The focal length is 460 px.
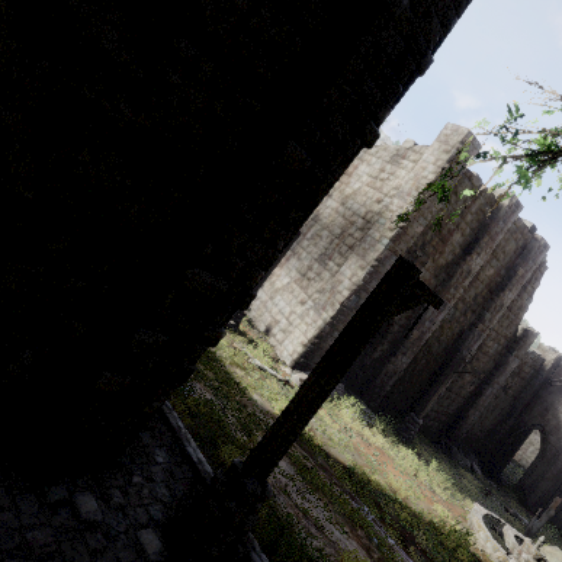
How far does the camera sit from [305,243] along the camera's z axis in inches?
900

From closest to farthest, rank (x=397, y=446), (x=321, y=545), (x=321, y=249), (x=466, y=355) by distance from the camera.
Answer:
(x=321, y=545), (x=397, y=446), (x=321, y=249), (x=466, y=355)

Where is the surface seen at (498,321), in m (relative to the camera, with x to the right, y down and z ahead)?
(12.42, 2.23, 26.07)

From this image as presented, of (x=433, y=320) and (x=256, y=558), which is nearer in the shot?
(x=256, y=558)

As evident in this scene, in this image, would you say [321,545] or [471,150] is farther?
[471,150]

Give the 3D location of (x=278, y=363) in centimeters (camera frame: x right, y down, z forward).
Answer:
(-4, 316, 1924)

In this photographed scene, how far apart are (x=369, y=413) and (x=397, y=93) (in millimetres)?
17515

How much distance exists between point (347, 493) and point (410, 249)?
1062 centimetres

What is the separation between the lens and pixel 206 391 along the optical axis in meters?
13.0

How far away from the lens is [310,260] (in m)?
22.1

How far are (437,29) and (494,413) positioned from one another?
29.7 m

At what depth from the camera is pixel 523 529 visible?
22333mm

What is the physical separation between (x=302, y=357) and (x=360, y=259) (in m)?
4.69

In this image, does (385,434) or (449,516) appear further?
(385,434)

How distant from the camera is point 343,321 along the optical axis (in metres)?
19.8

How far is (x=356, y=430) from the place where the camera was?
60.1ft

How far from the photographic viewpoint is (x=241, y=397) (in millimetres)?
14151

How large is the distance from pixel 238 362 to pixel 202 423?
4.96 meters

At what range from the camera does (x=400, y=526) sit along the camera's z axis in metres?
13.6

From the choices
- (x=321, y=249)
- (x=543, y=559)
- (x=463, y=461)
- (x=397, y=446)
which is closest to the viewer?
(x=543, y=559)

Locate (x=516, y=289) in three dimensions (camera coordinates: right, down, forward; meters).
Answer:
(12.85, 0.43, 24.66)

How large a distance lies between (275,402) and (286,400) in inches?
46.6

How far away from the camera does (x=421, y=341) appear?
2287 centimetres
